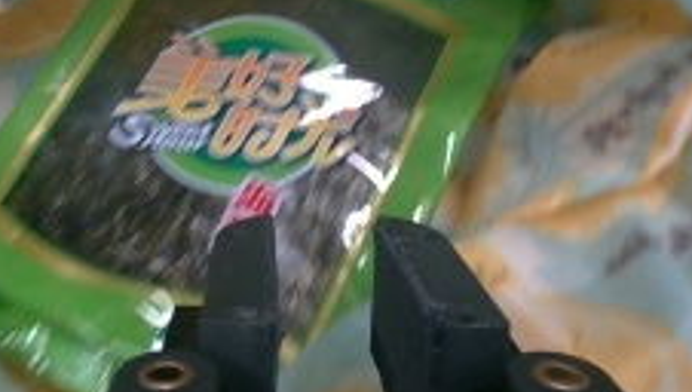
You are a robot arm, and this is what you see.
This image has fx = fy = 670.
In three-dimensional space, how far apart are the spot at (479, 111) and the spot at (522, 99)? Answer: Roughly 0.4 inches
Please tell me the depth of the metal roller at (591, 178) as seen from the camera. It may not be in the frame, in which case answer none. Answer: none
What's the 3D distance the spot at (503, 222) to the spot at (237, 32)? Answer: Roughly 3.3 inches
